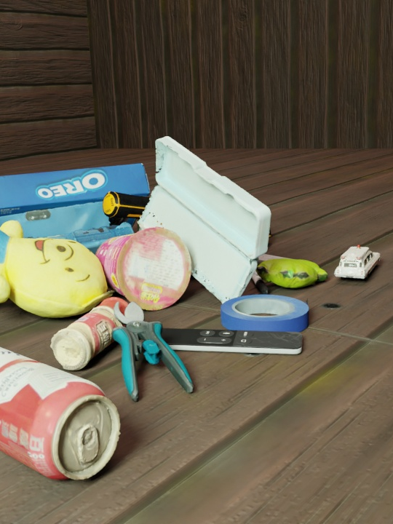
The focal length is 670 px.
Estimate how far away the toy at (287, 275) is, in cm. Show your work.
Opposite edges: (256, 270), (327, 276)
Physical span ≈ 9.0 cm
Apparent span = sqrt((327 - 256)^2 + (276 - 270)^2) = 71 px
Depth = focal length * physical span / apparent span = 670 * 9.0 / 71 = 84.9 cm
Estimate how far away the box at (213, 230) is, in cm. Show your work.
Opposite edges: (155, 166), (268, 247)
Physical span ≈ 16.6 cm
Apparent span = sqrt((268 - 155)^2 + (247 - 166)^2) = 139 px
Depth = focal length * physical span / apparent span = 670 * 16.6 / 139 = 80.0 cm
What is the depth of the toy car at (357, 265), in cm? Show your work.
Opposite edges: (334, 275), (380, 254)
Physical span ≈ 6.6 cm
Apparent span = sqrt((380 - 334)^2 + (275 - 254)^2) = 51 px
Depth = focal length * physical span / apparent span = 670 * 6.6 / 51 = 86.7 cm
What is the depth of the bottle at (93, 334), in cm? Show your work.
Opposite edges: (53, 354), (128, 303)
Physical span ≈ 8.9 cm
Apparent span = sqrt((128 - 53)^2 + (354 - 303)^2) = 91 px
Depth = focal length * physical span / apparent span = 670 * 8.9 / 91 = 65.5 cm
